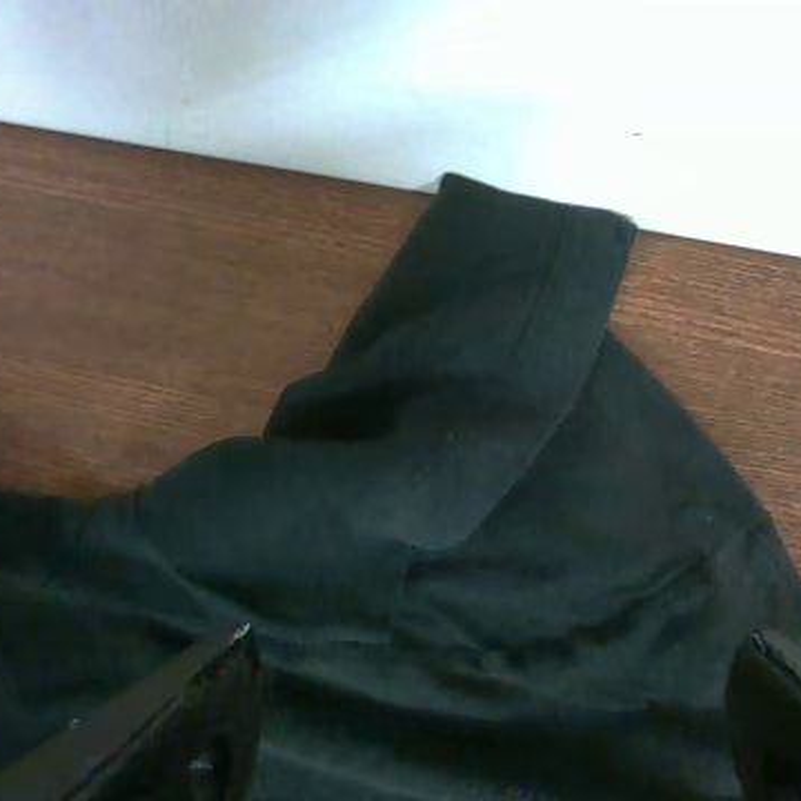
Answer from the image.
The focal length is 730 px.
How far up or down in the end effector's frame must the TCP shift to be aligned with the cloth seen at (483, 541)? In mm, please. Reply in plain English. The gripper should go 63 mm down.
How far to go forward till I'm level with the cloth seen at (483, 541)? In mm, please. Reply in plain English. 115 mm.
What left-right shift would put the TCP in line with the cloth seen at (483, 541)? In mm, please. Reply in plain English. 4 mm left, approximately.
